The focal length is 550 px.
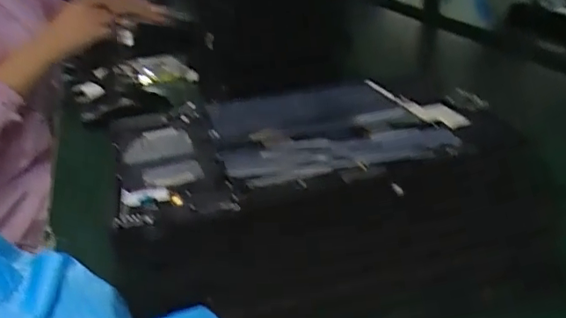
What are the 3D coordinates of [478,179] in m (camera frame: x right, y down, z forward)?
(0.109, 0.012, 0.307)

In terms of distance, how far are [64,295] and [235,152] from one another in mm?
123

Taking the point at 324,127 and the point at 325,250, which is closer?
the point at 325,250

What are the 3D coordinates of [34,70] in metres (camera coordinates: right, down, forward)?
(-0.395, -0.141, 0.874)

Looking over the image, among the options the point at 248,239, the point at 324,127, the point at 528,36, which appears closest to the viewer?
the point at 248,239

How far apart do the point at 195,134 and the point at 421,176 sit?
147 mm

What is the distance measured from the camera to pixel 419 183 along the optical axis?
301 mm

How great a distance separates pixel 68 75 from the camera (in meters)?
0.841

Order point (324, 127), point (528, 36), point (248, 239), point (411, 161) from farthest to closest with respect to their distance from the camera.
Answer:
point (528, 36) > point (324, 127) > point (411, 161) > point (248, 239)

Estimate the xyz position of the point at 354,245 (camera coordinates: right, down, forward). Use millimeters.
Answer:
(39, 47, 300)

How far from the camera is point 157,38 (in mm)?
999

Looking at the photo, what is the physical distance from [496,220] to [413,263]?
0.176ft

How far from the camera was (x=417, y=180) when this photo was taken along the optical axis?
0.983ft

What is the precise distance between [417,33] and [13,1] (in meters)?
0.844

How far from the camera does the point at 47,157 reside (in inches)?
34.40

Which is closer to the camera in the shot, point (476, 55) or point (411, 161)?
point (411, 161)

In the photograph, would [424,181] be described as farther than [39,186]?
No

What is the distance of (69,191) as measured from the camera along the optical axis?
3.193ft

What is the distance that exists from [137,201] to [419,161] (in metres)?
0.153

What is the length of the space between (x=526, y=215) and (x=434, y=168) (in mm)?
65

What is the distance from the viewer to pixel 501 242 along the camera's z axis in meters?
0.321

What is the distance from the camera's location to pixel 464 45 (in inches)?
45.47

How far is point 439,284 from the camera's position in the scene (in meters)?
0.325
